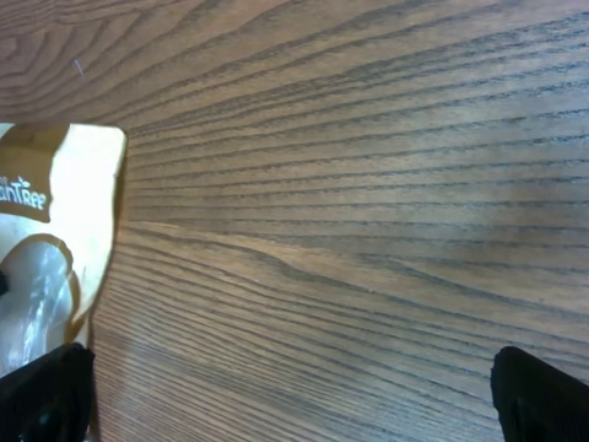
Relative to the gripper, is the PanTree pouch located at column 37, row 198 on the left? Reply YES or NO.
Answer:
YES
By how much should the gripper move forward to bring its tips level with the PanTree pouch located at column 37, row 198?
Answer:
About 15.4 centimeters, forward only.
